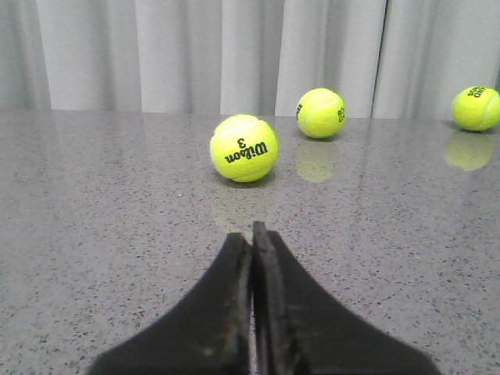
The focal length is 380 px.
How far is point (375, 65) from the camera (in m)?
0.633
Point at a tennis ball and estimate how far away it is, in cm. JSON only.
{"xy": [244, 142], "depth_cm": 37.1}
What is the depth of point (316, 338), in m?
0.064
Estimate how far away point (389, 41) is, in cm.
61.6
